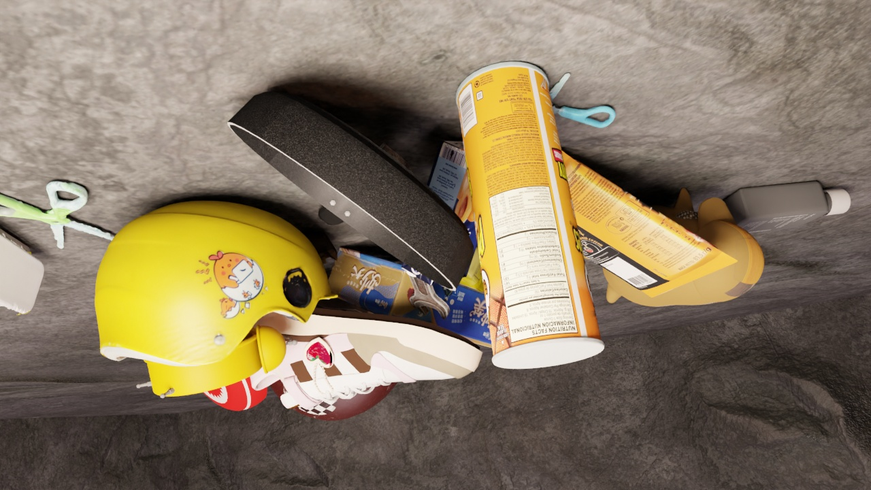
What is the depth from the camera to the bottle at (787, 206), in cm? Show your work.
Opposite edges: (730, 212), (850, 197)
True size across the view ≈ 17.1 cm
Size in the image = √((850 − 730)² + (212 − 197)²) = 121 px
Focal length ≈ 620 px
Depth = focal length × true size / size in the image = 620 × 17.1 / 121 = 87.6 cm
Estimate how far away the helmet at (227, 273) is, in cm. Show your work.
Opposite edges: (94, 291), (331, 291)
True size across the view ≈ 24.0 cm
Size in the image = 331 − 94 = 237 px
Depth = focal length × true size / size in the image = 620 × 24.0 / 237 = 62.8 cm
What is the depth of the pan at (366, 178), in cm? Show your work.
Opposite edges: (251, 99), (468, 268)
True size across the view ≈ 23.8 cm
Size in the image = √((468 − 251)² + (268 − 99)²) = 275 px
Depth = focal length × true size / size in the image = 620 × 23.8 / 275 = 53.7 cm
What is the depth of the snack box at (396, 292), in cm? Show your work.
Opposite edges: (334, 261), (486, 308)
True size across the view ≈ 21.7 cm
Size in the image = √((486 − 334)² + (308 − 261)²) = 159 px
Depth = focal length × true size / size in the image = 620 × 21.7 / 159 = 84.6 cm
